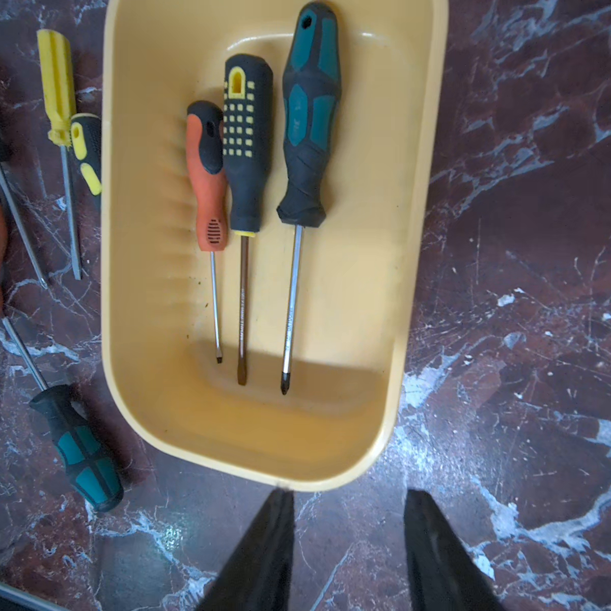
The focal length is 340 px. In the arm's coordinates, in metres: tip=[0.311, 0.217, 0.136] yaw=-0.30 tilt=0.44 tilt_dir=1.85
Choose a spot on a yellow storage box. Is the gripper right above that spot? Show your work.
Yellow storage box: at (346, 296)
Spot straight below the gripper: (383, 411)
Error right in the picture ≈ -0.034 m
Error up in the picture ≈ 0.044 m
Picture right, in the arm's axes = (cos(yaw), sin(yaw)) = (cos(-0.30), sin(-0.30)) = (0.955, -0.296)
Picture up, in the arm's axes = (-sin(yaw), cos(yaw)) = (0.296, 0.955)
Move = error right × picture right + error up × picture up = -0.034 × (0.955, -0.296) + 0.044 × (0.296, 0.955) = (-0.019, 0.052) m
New position = tip + move = (0.311, 0.217) + (-0.019, 0.052) = (0.292, 0.269) m
Distance to move = √((-0.019)² + 0.052²) = 0.055 m
Lined up (within 0.02 m)? 0.055 ≥ 0.02, so no
